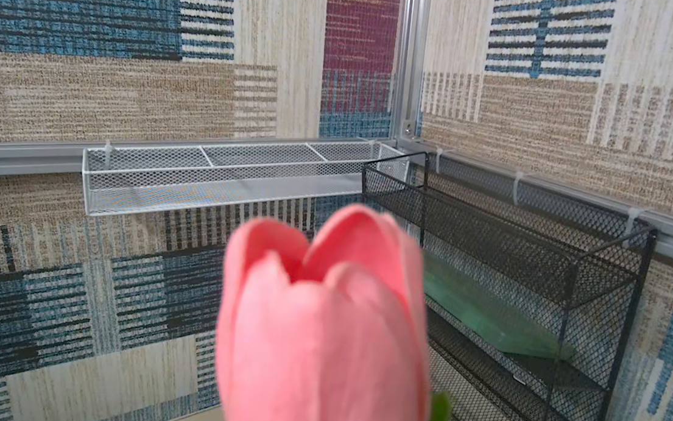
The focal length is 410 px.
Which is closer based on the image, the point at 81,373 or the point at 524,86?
the point at 524,86

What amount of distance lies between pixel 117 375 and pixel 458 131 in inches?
25.02

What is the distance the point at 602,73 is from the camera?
0.455 meters

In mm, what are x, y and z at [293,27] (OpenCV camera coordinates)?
(-65, -250, 604)

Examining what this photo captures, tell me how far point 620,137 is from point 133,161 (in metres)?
0.561

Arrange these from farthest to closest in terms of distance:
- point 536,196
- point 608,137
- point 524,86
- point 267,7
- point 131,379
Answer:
point 131,379, point 267,7, point 524,86, point 536,196, point 608,137

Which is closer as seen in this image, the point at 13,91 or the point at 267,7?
the point at 13,91

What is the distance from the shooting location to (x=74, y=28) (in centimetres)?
47.3

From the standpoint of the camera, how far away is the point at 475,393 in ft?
2.062

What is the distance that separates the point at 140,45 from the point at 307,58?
0.235 metres

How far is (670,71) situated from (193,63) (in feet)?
1.749

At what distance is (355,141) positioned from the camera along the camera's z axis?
702mm

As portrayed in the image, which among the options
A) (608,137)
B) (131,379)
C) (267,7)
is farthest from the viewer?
(131,379)

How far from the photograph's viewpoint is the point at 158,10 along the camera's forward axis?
20.08 inches

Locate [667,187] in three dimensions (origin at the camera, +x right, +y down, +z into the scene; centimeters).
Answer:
(32.4, -2.0, 41.9)

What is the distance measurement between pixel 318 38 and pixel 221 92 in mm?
168

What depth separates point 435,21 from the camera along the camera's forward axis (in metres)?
0.659

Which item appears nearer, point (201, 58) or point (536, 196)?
point (536, 196)

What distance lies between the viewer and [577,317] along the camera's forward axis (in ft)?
1.595

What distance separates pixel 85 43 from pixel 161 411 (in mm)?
539

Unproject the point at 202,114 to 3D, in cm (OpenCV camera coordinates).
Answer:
(-19.1, -12.6, 57.6)

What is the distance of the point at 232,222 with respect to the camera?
64.6 cm

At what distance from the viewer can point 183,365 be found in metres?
0.672
